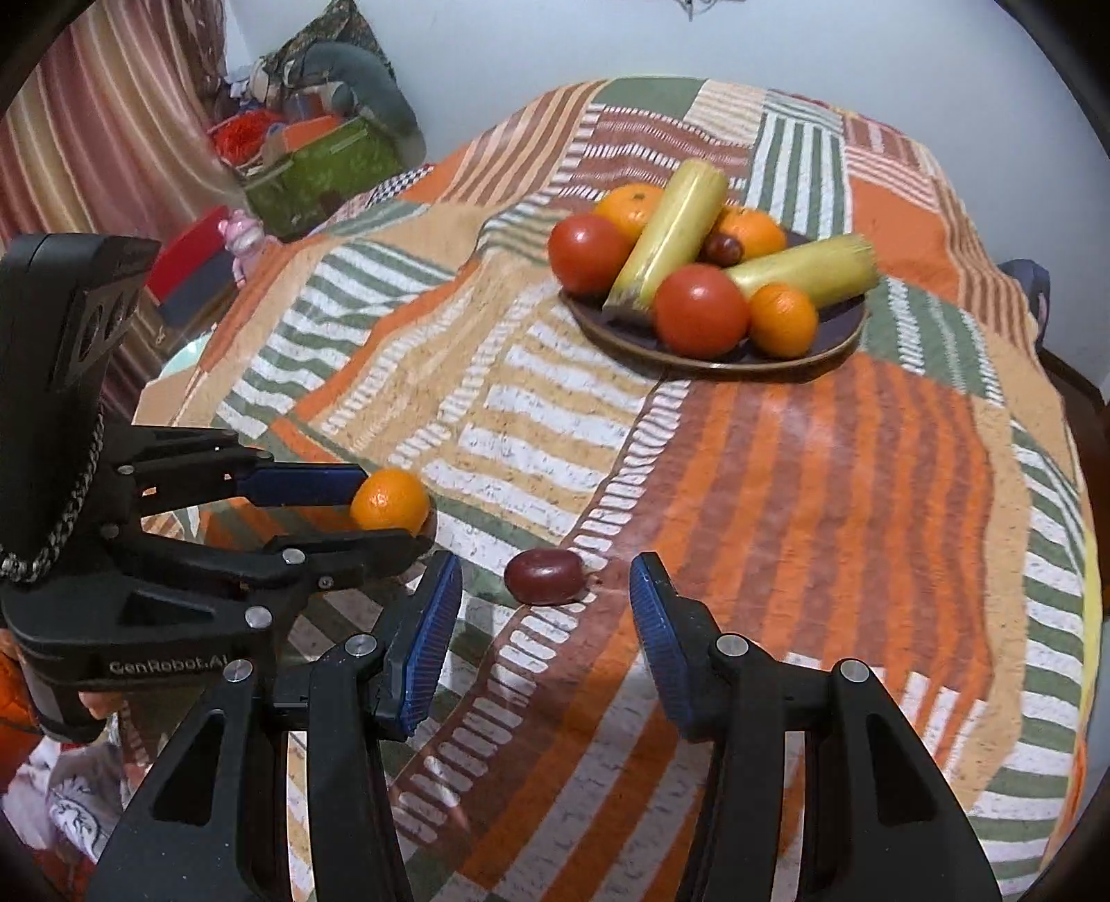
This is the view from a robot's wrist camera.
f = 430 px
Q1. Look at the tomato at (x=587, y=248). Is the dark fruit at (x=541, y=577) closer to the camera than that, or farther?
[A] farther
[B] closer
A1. [B] closer

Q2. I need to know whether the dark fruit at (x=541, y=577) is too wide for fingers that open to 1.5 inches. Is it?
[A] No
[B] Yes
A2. [A] No

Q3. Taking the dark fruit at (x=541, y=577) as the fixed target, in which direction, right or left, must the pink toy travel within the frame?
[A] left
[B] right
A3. [B] right

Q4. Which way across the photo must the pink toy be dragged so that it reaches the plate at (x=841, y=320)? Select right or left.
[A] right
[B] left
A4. [A] right

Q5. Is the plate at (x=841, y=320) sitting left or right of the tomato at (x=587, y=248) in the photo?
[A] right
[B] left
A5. [A] right

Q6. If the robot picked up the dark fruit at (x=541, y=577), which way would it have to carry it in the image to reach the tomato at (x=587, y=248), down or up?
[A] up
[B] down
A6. [A] up

